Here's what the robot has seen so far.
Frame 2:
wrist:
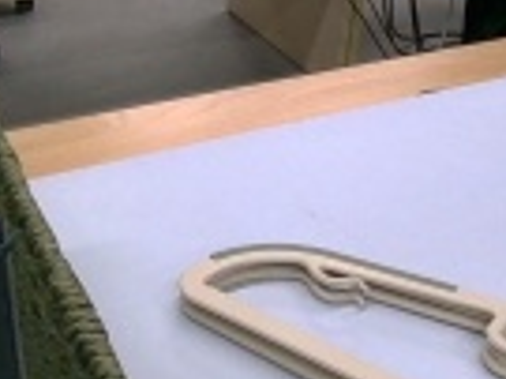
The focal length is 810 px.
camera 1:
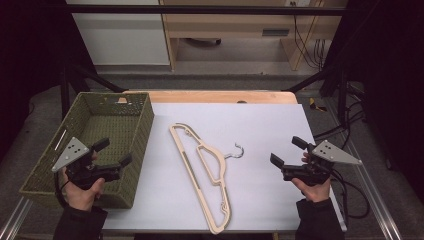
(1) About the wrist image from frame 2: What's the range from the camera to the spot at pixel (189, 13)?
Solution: Maybe 227.8 cm.
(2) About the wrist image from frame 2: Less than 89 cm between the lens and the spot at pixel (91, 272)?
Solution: yes
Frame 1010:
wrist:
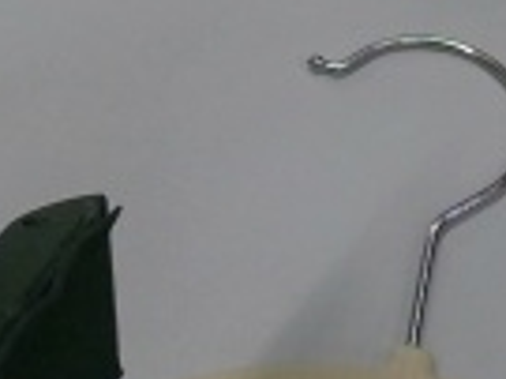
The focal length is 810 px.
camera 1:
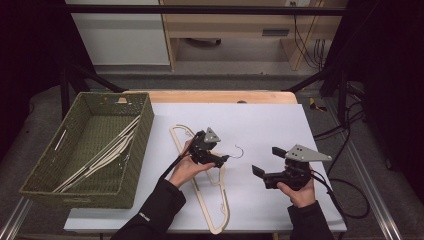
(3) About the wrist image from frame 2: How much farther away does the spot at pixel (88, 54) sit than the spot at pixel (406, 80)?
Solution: Around 136.7 cm deeper.
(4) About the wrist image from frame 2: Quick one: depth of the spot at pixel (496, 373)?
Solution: Roughly 35.8 cm from the viewpoint.
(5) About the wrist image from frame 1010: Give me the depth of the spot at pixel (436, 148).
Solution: 17.4 cm or so.
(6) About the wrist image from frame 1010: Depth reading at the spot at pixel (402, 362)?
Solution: About 14.4 cm.
